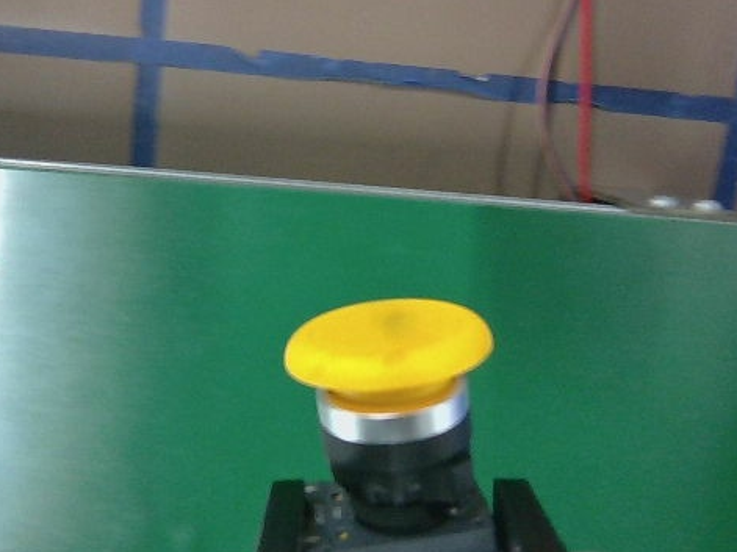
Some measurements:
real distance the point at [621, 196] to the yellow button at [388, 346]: 7.5 inches.
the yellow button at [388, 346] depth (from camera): 5.8 inches.
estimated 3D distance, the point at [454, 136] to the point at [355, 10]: 2.5 inches.
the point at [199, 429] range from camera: 9.5 inches.
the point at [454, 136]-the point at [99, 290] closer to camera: The point at [99, 290].
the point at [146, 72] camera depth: 11.1 inches.
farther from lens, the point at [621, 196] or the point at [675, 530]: The point at [621, 196].
